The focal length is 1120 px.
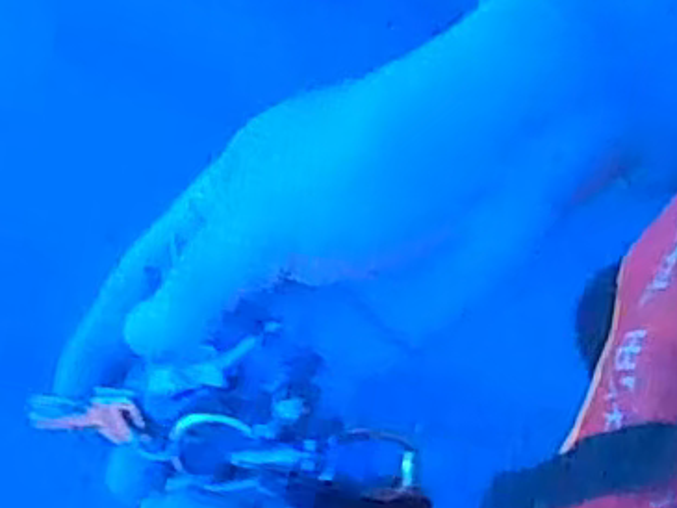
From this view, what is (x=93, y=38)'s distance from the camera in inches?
69.41

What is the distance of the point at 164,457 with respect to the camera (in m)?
0.353

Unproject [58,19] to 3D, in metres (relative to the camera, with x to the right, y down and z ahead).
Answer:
(-0.437, -0.366, 1.759)

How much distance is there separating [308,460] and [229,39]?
4.927 feet

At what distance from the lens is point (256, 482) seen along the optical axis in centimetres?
35.6

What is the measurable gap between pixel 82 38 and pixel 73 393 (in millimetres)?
1480

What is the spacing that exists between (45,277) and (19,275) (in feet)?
0.122

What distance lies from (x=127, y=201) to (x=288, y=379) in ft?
4.615

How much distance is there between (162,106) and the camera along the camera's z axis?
69.97 inches

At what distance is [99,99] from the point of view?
1.760 m

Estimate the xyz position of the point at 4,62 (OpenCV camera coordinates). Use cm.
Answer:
(-51.5, -29.6, 173.9)

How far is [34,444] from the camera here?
1582mm

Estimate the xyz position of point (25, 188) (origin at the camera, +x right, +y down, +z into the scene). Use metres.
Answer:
(-0.473, -0.099, 1.700)

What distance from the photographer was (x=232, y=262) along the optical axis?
316mm

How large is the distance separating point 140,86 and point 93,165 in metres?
0.149

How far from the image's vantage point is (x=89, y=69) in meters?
1.762

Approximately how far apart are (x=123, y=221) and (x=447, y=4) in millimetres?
622

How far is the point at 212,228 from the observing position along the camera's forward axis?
312 mm
